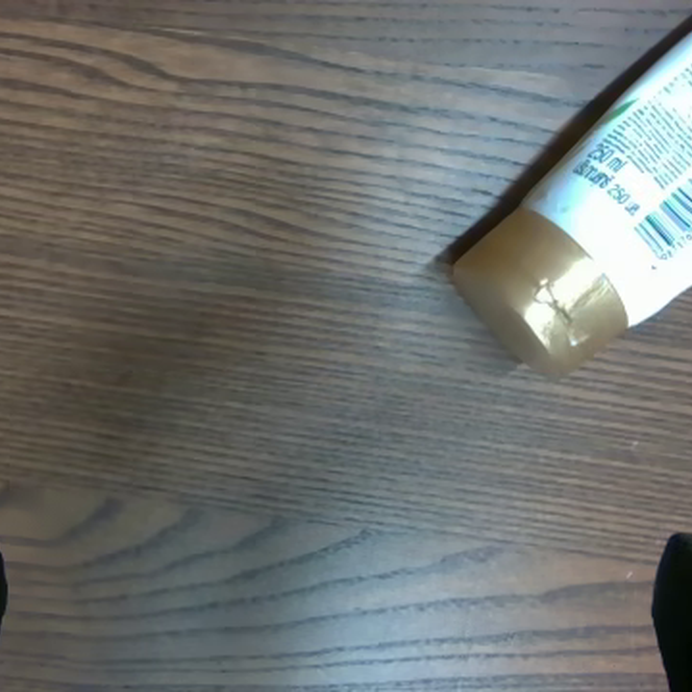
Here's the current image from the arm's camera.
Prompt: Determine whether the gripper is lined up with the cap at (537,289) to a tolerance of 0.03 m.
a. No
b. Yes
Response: a

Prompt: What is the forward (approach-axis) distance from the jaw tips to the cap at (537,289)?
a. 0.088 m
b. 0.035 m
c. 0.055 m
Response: a

